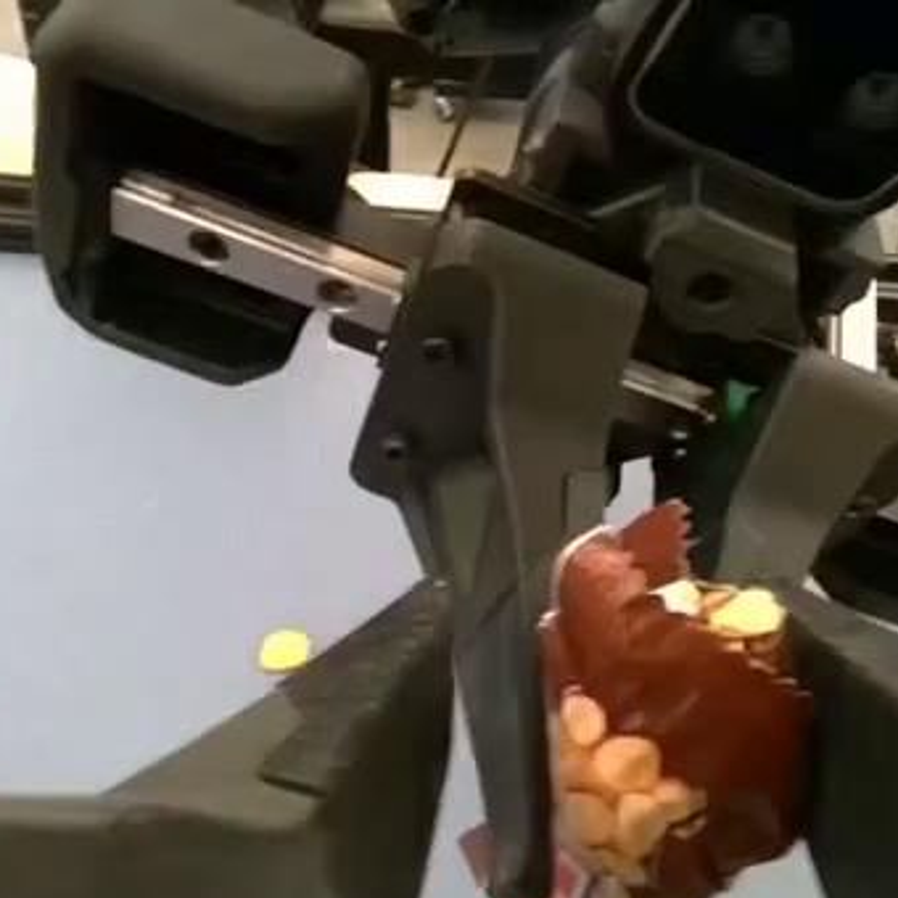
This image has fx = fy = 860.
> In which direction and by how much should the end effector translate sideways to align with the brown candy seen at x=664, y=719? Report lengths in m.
Right: 0.004 m
